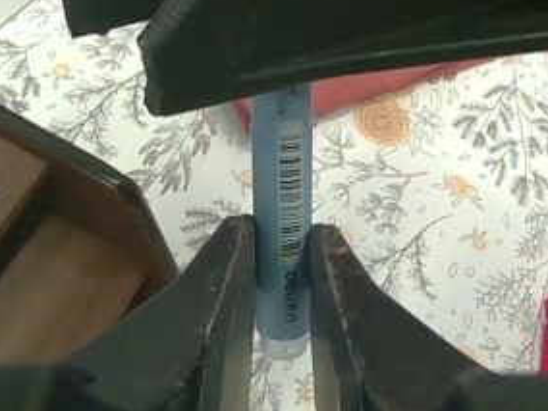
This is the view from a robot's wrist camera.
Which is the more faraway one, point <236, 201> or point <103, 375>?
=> point <236, 201>
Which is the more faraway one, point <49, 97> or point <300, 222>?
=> point <49, 97>
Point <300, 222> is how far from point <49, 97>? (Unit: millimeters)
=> 350 mm
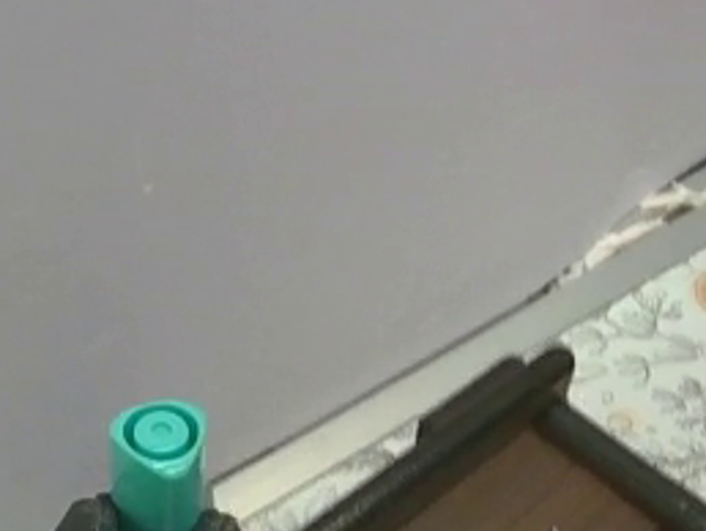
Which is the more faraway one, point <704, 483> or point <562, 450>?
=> point <704, 483>
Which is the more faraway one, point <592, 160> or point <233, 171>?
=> point <592, 160>
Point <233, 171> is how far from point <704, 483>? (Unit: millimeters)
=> 213 mm
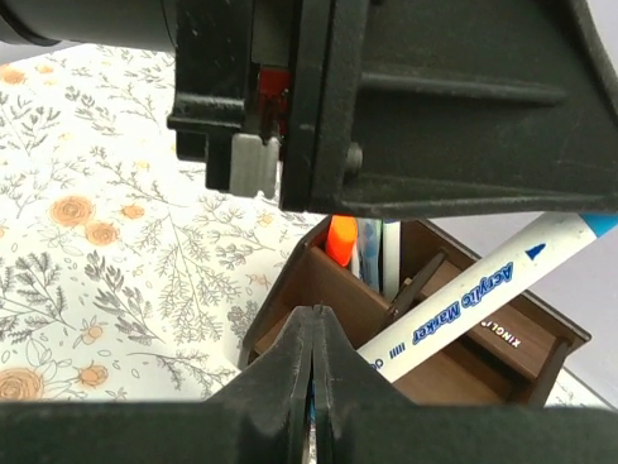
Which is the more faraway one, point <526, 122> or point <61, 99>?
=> point <61, 99>
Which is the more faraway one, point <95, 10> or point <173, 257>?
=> point <173, 257>
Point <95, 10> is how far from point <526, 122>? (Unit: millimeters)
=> 82 mm
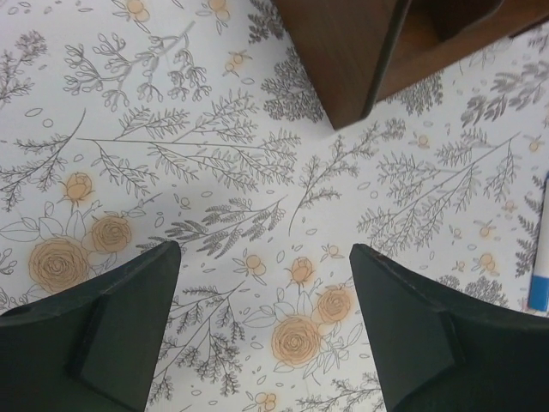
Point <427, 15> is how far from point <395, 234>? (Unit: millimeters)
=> 158 mm
